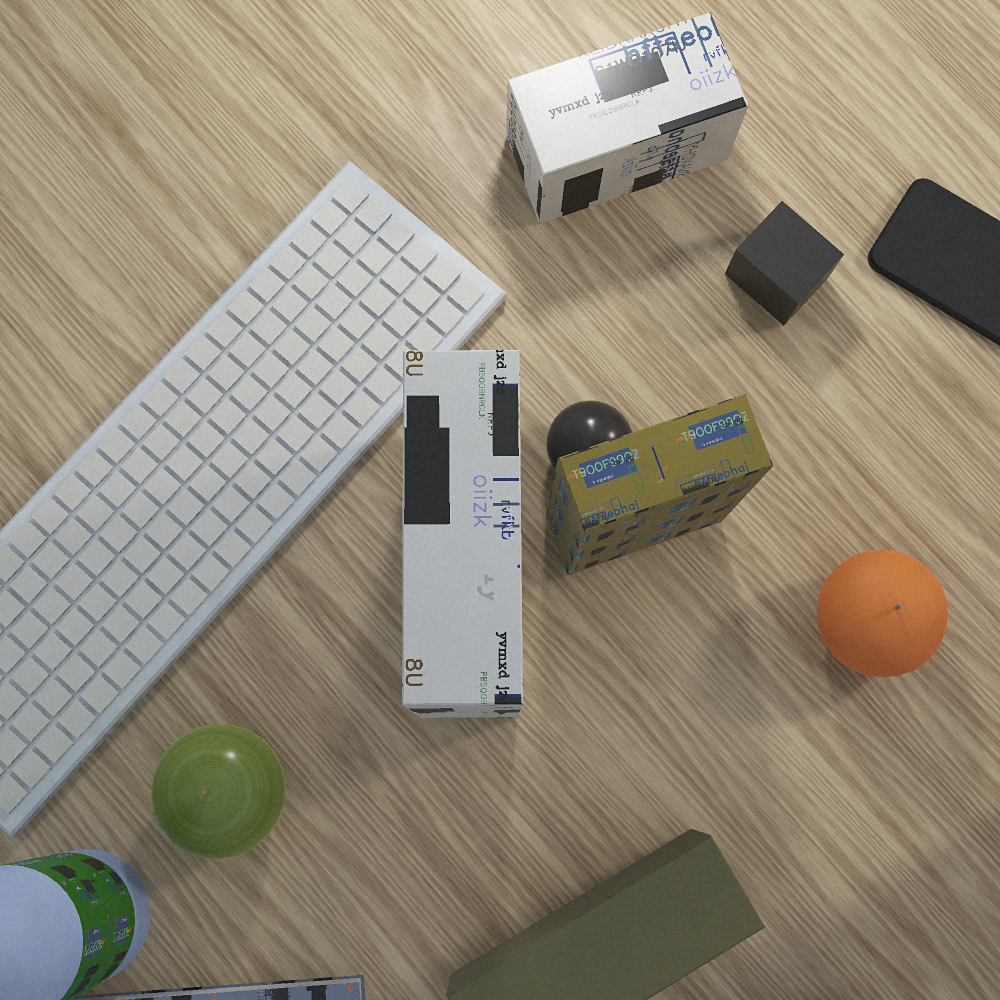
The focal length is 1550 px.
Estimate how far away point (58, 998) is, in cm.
74.0
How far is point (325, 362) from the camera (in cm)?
94.0
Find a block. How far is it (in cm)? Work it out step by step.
Pixel: (783, 263)
Endpoints: (752, 297), (813, 228)
Apparent size = √((813 - 752)² + (297 - 228)²) = 92 px
Physical size ≈ 5.7 cm
Depth = focal length · physical size / apparent size = 1550 · 5.7 / 92 = 96.0 cm
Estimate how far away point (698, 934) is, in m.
0.82
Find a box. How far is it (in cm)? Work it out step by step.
Pixel: (624, 117)
Endpoints: (513, 155), (737, 79)
Apparent size = √((737 - 513)² + (155 - 79)²) = 237 px
Physical size ≈ 14.3 cm
Depth = focal length · physical size / apparent size = 1550 · 14.3 / 237 = 93.5 cm
